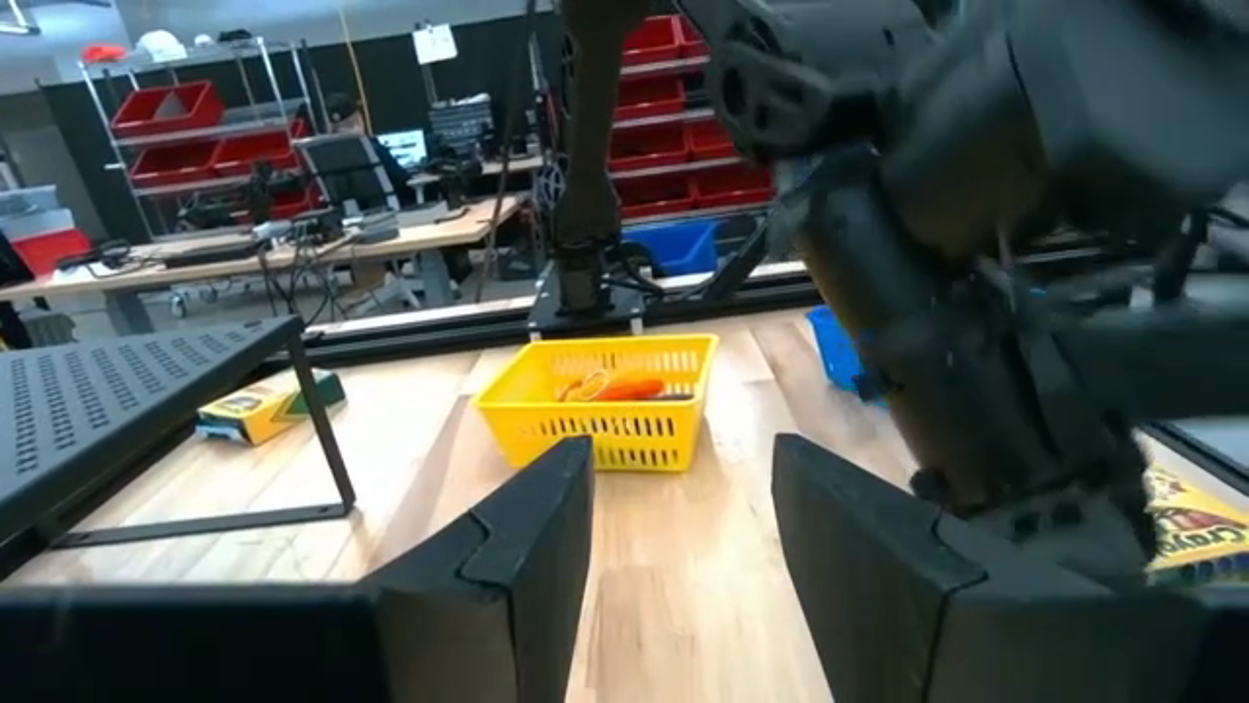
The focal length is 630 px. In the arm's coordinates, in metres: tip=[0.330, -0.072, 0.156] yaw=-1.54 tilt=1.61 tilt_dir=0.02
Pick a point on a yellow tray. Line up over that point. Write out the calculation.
Yellow tray: pixel (644, 432)
Where the gripper would land: below the picture
Gap right in the picture ≈ -0.017 m
Gap up in the picture ≈ 0.268 m
Picture right, in the arm's axes = (cos(yaw), sin(yaw)) = (cos(-1.54), sin(-1.54)) = (0.031, -1.000)
Picture up, in the arm's axes = (-sin(yaw), cos(yaw)) = (1.000, 0.031)
Move = gap right · picture right + gap up · picture up = -0.017 · (0.031, -1.000) + 0.268 · (1.000, 0.031) = (0.267, 0.025) m
Target = tip + move = (0.330, -0.072) + (0.267, 0.025) = (0.597, -0.047) m
Length of the move = √(0.267² + 0.025²) = 0.268 m
Lined up before the move (within 0.02 m)? 0.268 ≥ 0.02, so no
